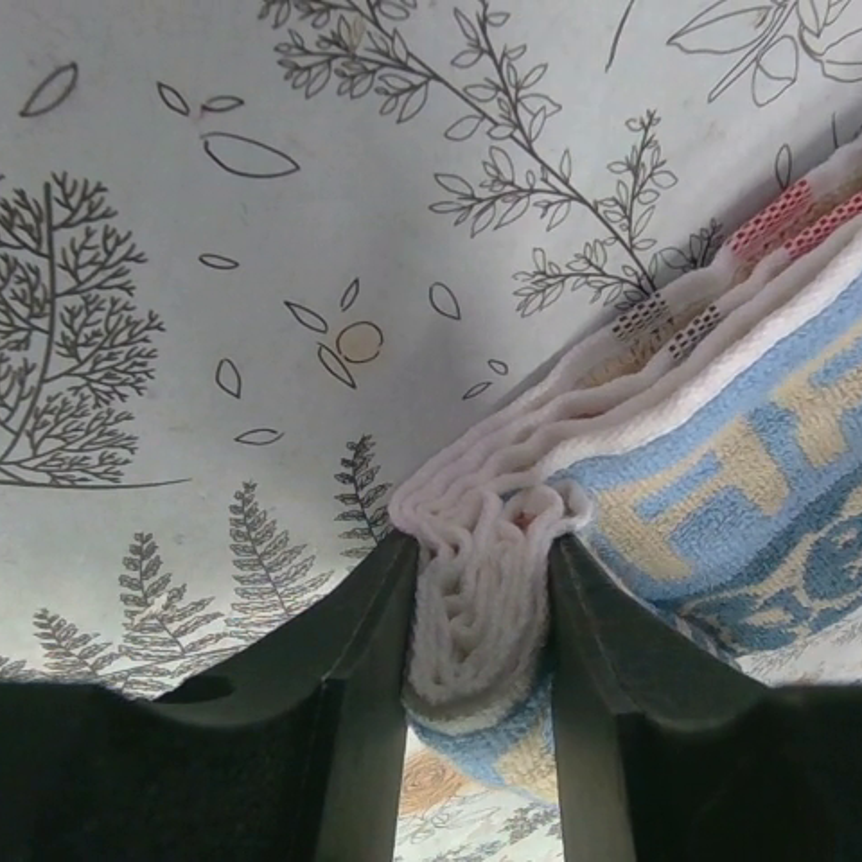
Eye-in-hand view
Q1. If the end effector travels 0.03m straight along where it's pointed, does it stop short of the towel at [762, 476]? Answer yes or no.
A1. No.

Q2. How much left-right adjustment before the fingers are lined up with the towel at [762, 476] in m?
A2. right 0.056

